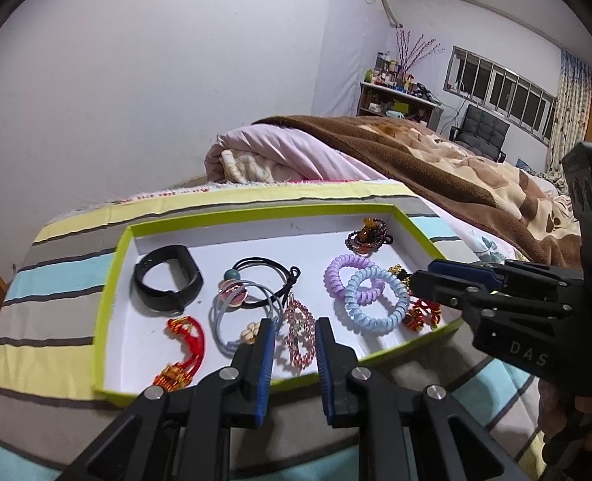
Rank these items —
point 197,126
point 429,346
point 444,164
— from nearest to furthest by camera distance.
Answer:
point 429,346, point 444,164, point 197,126

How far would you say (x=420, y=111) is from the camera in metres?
1.86

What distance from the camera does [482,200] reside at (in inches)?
21.25

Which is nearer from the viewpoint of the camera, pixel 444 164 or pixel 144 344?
pixel 144 344

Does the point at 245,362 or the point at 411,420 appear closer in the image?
the point at 411,420

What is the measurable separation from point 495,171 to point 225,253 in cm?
94.6

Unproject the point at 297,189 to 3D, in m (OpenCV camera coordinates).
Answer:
(0.002, -0.068, 0.329)

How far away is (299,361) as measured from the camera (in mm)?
144

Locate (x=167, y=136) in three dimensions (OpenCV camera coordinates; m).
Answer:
(-0.599, -0.502, 0.992)

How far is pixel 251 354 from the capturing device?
3.43 inches

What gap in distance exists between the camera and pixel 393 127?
87.2 centimetres

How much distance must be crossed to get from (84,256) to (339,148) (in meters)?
0.53

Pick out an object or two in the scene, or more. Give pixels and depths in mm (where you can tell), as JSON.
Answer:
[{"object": "black wristband", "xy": [167, 283], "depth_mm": 183}, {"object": "purple coil tie", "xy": [337, 272]}, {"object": "blue coil tie", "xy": [373, 307]}, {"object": "red cord charm", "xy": [197, 347]}, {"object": "dark bead bracelet", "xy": [367, 238]}, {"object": "red knotted bracelet", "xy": [422, 317]}]

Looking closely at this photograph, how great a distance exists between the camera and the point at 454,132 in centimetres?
178.8

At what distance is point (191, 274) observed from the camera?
173 millimetres

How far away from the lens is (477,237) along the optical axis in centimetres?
39.2

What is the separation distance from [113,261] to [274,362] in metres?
0.14

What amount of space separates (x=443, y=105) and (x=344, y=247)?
2.48 meters
